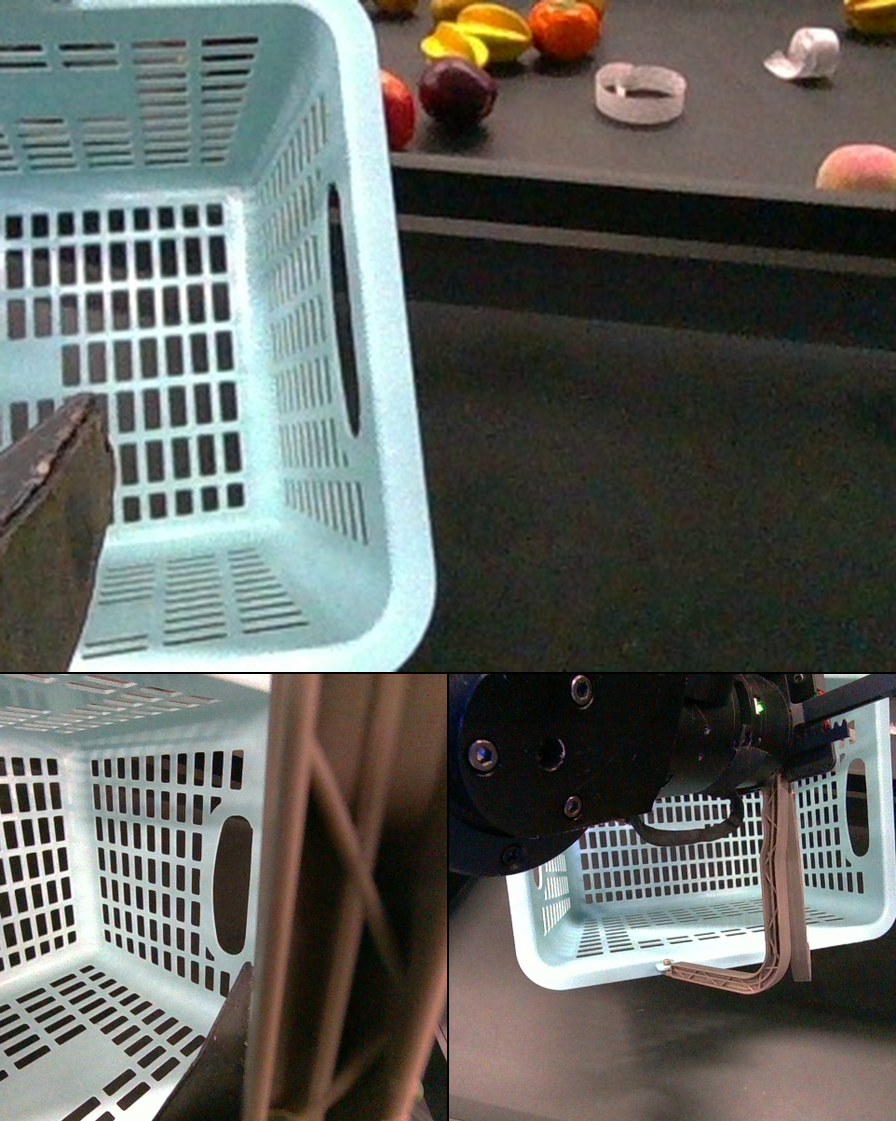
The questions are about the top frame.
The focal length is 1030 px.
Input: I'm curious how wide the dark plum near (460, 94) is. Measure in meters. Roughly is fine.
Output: 0.08 m.
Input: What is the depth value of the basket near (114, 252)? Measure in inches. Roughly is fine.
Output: 23 in.
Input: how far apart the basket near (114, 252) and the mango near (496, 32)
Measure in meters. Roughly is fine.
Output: 0.76 m.
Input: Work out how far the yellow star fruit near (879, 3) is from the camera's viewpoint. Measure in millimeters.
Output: 1307 mm.
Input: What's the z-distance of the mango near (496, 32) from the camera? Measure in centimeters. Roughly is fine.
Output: 125 cm.
